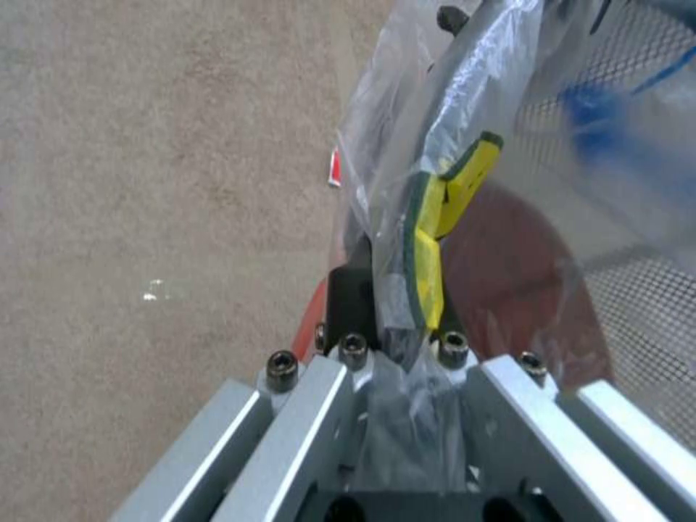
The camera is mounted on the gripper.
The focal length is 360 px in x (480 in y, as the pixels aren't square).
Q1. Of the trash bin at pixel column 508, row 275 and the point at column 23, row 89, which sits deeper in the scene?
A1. The farther one is the point at column 23, row 89.

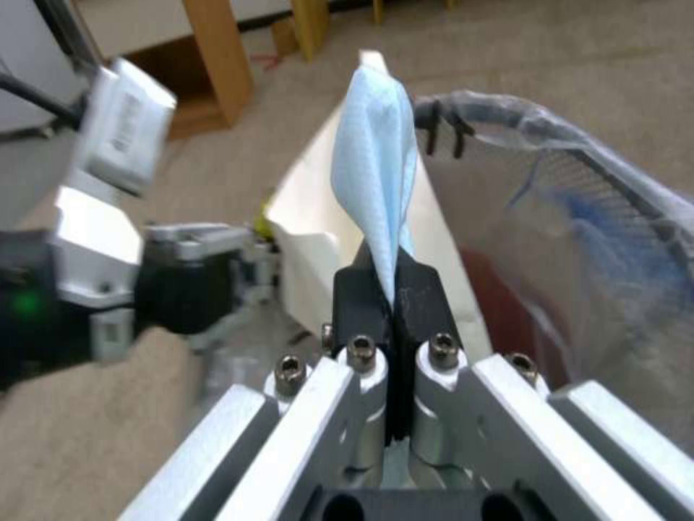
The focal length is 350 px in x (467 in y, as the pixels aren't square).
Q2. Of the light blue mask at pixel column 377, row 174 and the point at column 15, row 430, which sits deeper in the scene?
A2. The farther one is the point at column 15, row 430.

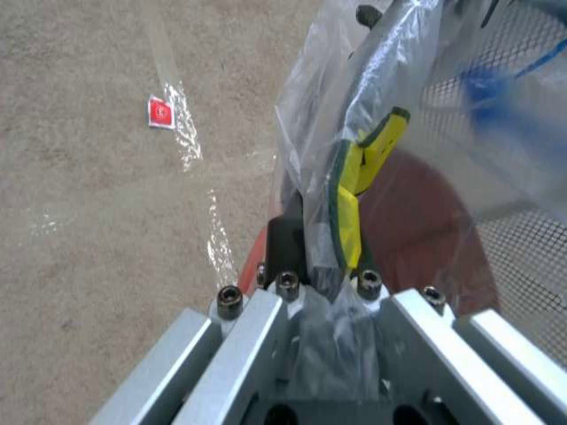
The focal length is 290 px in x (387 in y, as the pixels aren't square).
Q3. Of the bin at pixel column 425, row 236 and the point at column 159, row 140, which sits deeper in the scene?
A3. The farther one is the point at column 159, row 140.

